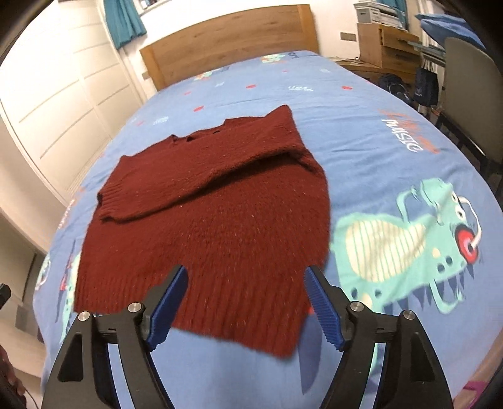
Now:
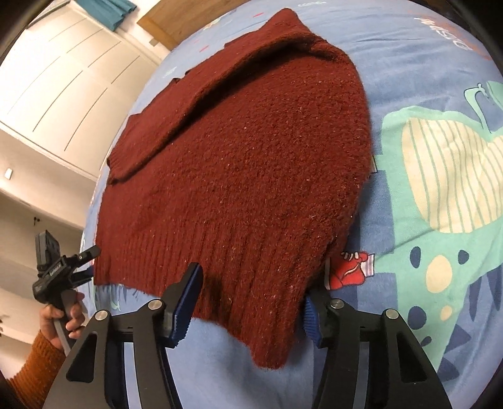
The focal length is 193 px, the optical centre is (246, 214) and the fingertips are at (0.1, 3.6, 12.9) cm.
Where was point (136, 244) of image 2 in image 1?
[143, 284]
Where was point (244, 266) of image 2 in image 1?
[255, 304]
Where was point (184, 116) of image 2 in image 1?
[197, 188]
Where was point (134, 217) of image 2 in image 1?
[139, 260]
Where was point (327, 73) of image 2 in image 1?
[309, 185]
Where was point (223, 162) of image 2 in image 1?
[236, 237]
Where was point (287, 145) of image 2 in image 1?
[282, 234]
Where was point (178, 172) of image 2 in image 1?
[194, 235]
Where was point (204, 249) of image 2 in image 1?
[223, 293]
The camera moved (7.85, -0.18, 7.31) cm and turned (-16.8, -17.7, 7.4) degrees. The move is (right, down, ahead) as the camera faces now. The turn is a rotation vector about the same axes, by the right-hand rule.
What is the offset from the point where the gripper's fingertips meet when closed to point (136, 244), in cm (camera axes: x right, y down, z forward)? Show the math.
Same point in image 1: (143, 284)
Lens distortion: significant, but it mostly cancels in the depth
Without the rotation = (143, 284) rotated by (16.8, 17.7, -7.4) degrees = (219, 228)
Parallax in x = 219 - 136 = 83 px
Pixels from centre = 219 - 246 = -27 px
Depth = (focal length * move right - pixels from centre * move ahead) / parallax = (193 * 7.85 - (-27) * 7.31) / 83 = (1515.05 - (-197.37)) / 83 = 1712.42 / 83 = 20.6 cm
Right of the camera ≈ -13.3 cm
Down from the camera ≈ 3.7 cm
Offset = (right, down, depth) - fingertips = (-13.3, 3.7, 20.6) - (0.1, 3.6, 12.9) = (-13.4, 0.1, 7.7) cm
Between the fingers? no
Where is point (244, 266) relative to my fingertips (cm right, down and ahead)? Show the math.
Same point in image 1: (255, 304)
Lens distortion: small
Without the rotation = (255, 304) rotated by (16.8, 17.7, -7.4) degrees = (322, 240)
Parallax in x = 322 - 244 = 78 px
Pixels from centre = 322 - 246 = 76 px
Depth = (focal length * move right - pixels from centre * move ahead) / parallax = (193 * 7.85 - 76 * 7.31) / 78 = (1515.05 - 555.56) / 78 = 959.49 / 78 = 12.3 cm
Right of the camera = (x - centre x) * depth / focal length = (244 - 246) * 12.3 / 193 = -0.1 cm
Down from the camera = (y - centre y) * depth / focal length = (266 - 214) * 12.3 / 193 = 3.3 cm
Offset = (right, down, depth) - fingertips = (-0.1, 3.3, 12.3) - (0.1, 3.6, 12.9) = (-0.2, -0.3, -0.6) cm
Between the fingers? yes
